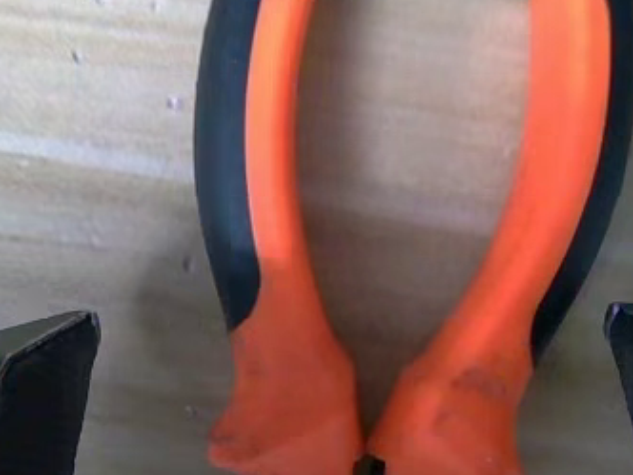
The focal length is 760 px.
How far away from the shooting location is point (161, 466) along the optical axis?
0.11 metres

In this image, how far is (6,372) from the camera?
71 millimetres

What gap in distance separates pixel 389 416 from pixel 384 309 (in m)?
0.02

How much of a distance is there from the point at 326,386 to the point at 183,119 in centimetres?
4.6

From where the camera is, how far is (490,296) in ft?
0.33

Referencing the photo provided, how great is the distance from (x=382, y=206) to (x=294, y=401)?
33 mm

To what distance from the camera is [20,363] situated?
0.241ft

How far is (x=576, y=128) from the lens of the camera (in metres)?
0.10

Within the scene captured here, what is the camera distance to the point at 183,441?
115 millimetres

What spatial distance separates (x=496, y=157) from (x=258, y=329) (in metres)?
0.05

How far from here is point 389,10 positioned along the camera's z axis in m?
0.12

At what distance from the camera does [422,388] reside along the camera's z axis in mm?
98

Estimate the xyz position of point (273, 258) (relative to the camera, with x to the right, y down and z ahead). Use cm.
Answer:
(-0.6, 0.3, 9.7)

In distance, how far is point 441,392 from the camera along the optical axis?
0.320 ft

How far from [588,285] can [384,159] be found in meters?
0.04

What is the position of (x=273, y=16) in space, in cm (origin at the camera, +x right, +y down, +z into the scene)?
(-0.5, -2.8, 9.6)

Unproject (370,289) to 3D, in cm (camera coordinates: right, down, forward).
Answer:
(0.8, 0.8, 11.4)

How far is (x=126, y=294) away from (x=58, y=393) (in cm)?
3.4
